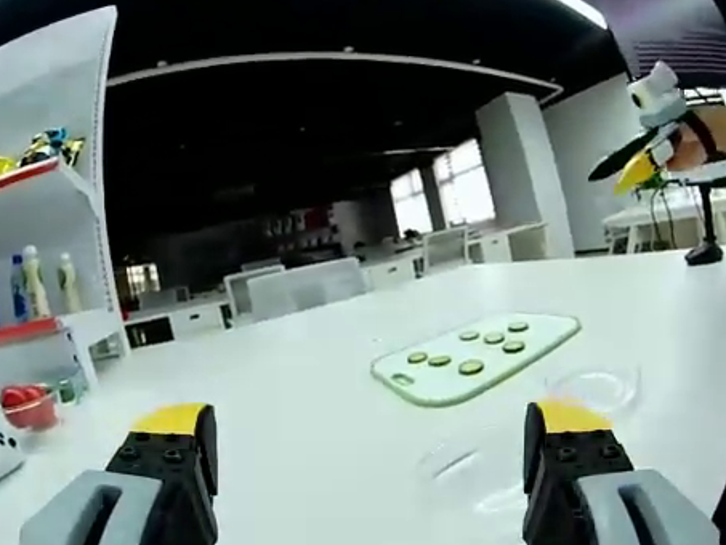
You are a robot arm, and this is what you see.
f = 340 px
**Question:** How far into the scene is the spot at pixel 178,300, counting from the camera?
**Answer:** 345.4 centimeters

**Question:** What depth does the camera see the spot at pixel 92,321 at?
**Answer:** 64.8 centimeters

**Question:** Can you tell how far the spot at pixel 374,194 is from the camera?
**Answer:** 509.0 centimeters

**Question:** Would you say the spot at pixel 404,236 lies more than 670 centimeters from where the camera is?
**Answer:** No

